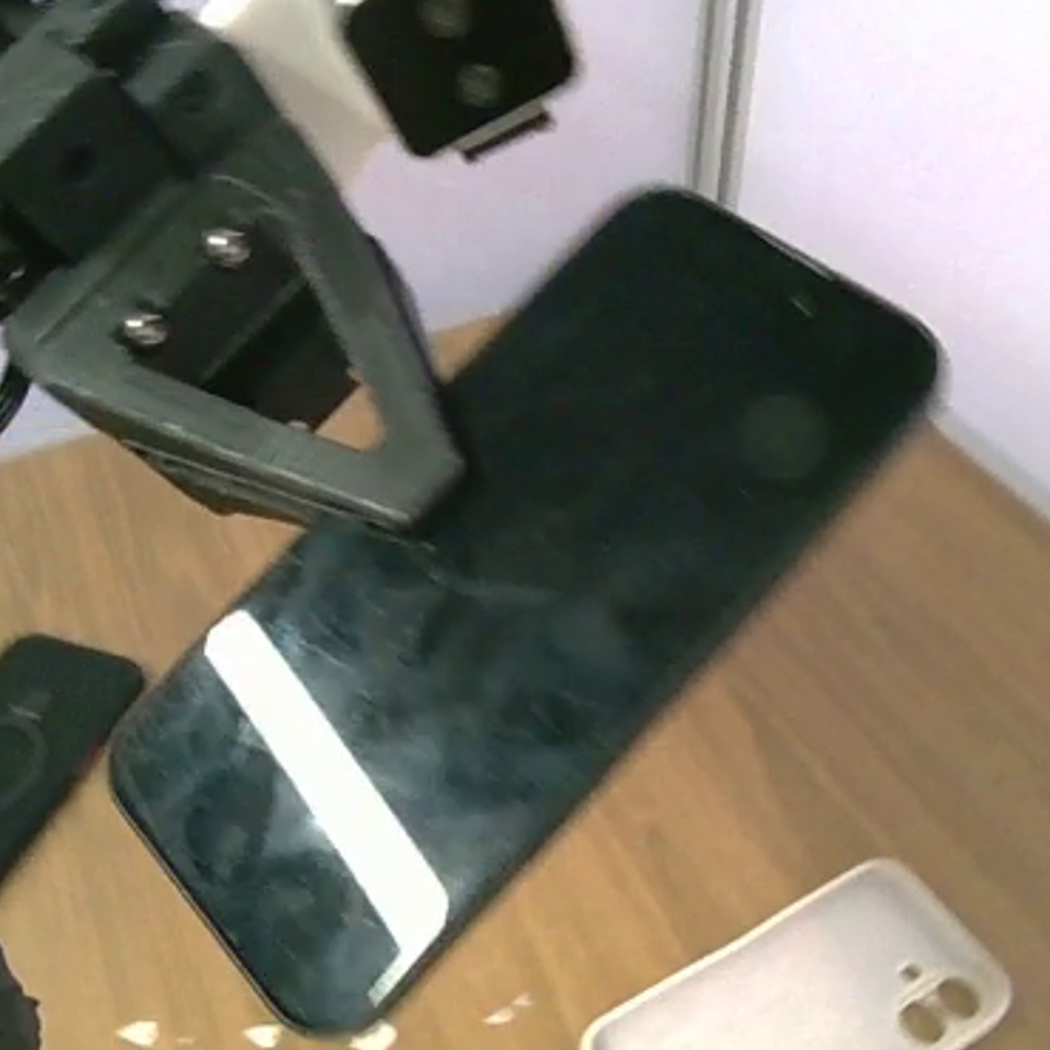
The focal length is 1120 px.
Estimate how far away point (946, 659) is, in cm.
53.1
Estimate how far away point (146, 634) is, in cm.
55.1
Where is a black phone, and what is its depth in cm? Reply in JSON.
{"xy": [404, 710], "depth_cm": 17.6}
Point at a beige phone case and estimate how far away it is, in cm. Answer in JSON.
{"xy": [767, 1048], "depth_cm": 40.1}
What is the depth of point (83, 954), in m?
0.432
